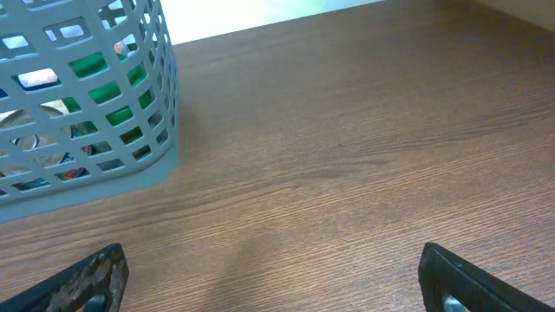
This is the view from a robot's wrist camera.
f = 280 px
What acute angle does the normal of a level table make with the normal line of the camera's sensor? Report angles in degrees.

44 degrees

